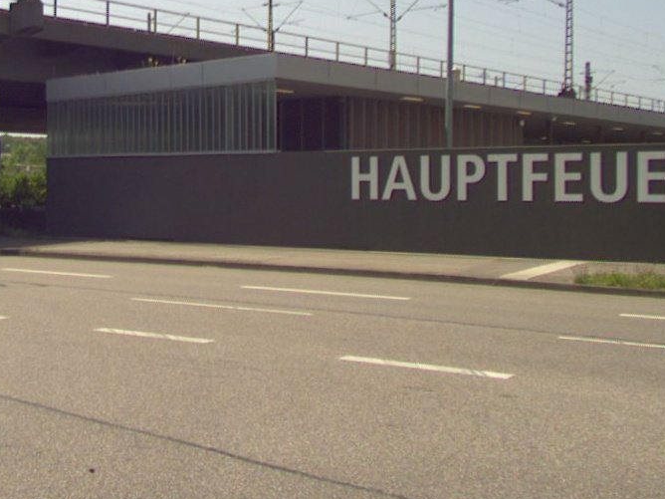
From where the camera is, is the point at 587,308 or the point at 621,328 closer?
the point at 621,328

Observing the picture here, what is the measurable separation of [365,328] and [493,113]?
26606 mm

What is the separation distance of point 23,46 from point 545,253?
62.5 ft

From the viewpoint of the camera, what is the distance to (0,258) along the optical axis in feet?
82.5

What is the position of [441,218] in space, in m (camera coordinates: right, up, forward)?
(2.39, 0.72, 24.29)

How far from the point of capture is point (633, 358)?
10593 mm

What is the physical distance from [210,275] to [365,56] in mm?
27823

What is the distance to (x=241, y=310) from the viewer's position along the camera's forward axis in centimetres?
1420

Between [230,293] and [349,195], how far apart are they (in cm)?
851

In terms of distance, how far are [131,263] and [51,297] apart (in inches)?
304

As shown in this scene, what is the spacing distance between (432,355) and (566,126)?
37275mm

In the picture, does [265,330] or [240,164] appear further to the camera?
[240,164]

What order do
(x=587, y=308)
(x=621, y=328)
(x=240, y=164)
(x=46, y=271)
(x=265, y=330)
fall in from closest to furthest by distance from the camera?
(x=265, y=330) → (x=621, y=328) → (x=587, y=308) → (x=46, y=271) → (x=240, y=164)

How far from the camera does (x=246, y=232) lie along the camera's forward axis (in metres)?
26.6

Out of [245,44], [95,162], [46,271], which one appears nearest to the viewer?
[46,271]

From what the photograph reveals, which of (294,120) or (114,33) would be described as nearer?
(294,120)

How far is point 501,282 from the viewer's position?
19.3 m

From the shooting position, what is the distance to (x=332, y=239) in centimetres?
2555

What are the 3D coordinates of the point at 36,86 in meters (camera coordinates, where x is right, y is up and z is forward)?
(-10.24, 5.55, 33.49)

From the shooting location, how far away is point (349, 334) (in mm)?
11696

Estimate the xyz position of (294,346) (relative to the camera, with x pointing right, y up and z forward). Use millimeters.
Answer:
(-423, -981, 10680)

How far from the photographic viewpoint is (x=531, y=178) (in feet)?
76.5

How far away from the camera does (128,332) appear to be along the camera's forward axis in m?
11.2
